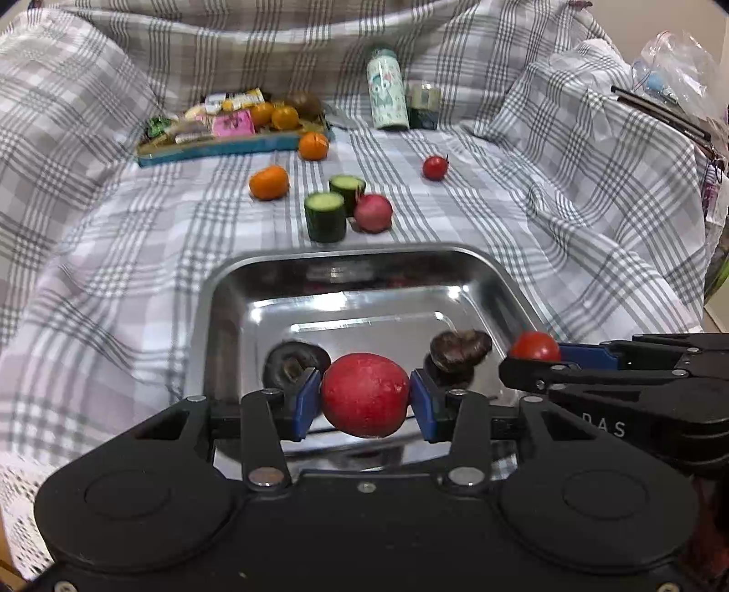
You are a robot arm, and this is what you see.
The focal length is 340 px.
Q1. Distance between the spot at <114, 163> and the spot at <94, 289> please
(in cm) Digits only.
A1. 27.4

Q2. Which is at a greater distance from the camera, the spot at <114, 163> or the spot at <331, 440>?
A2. spot at <114, 163>

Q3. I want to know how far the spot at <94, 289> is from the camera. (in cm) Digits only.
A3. 22.7

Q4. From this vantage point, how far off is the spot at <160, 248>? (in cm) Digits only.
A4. 28.1

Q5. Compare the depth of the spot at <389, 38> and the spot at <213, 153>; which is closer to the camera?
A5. spot at <213, 153>

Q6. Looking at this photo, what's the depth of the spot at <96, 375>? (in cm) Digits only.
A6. 14.7

